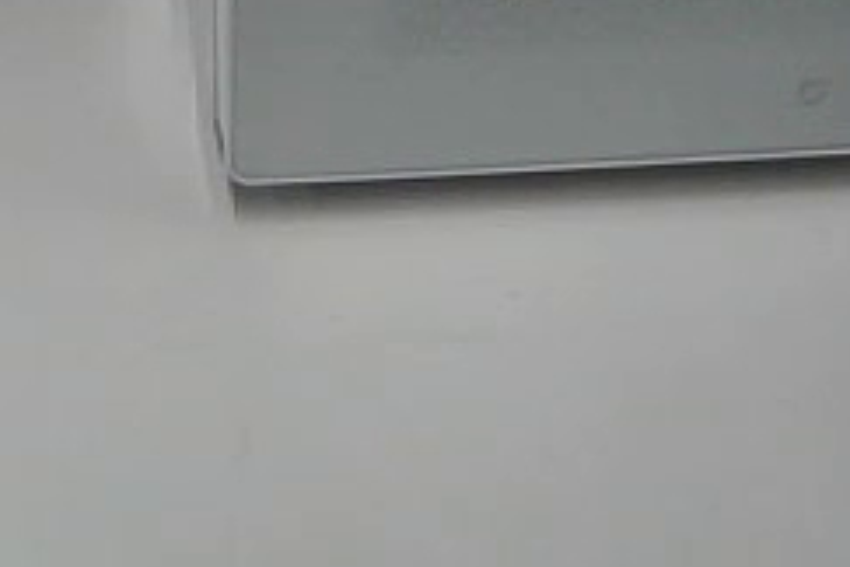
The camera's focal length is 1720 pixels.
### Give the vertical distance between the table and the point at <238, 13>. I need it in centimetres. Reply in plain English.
Measured up from the table, the point at <238, 13> is at 7.7 centimeters.

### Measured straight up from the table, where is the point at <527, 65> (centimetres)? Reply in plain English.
Relative to the table, the height of the point at <527, 65> is 5.3 centimeters.

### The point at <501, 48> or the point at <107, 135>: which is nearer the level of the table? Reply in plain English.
The one that's lower is the point at <107, 135>.

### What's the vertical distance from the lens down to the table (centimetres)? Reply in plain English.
The lens's height over the table is 36.7 centimeters.

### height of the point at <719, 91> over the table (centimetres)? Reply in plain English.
The point at <719, 91> is 3.9 centimeters above the table.

